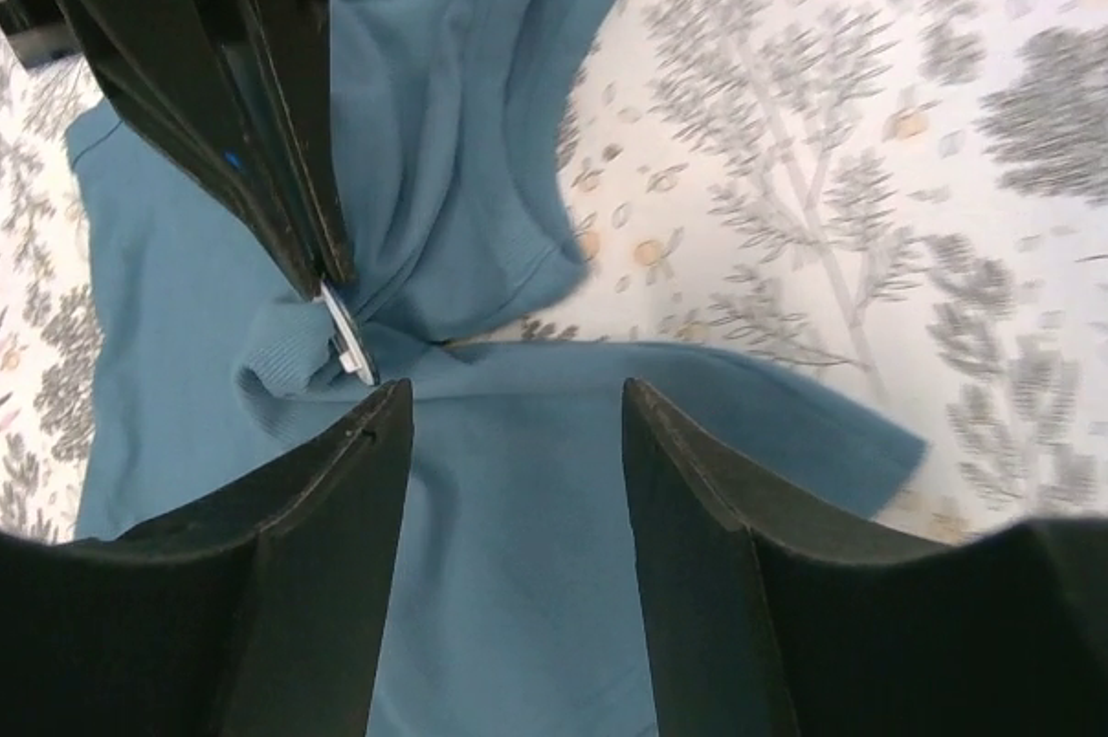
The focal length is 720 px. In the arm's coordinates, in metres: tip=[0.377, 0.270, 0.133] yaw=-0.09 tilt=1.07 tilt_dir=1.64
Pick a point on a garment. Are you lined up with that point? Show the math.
Garment: pixel (461, 35)
Where the gripper would land, going straight down: (606, 412)
Error right in the picture ≈ -0.056 m
Error up in the picture ≈ 0.150 m
Picture right, in the arm's axes = (cos(yaw), sin(yaw)) = (cos(-0.09), sin(-0.09)) = (0.996, -0.090)
Picture up, in the arm's axes = (-sin(yaw), cos(yaw)) = (0.090, 0.996)
Move = error right * picture right + error up * picture up = -0.056 * (0.996, -0.090) + 0.150 * (0.090, 0.996) = (-0.042, 0.154) m
New position = tip + move = (0.377, 0.270) + (-0.042, 0.154) = (0.335, 0.424) m
Distance to move = sqrt((-0.042)^2 + 0.154^2) = 0.160 m
Lined up (within 0.02 m)? 0.160 >= 0.02, so no
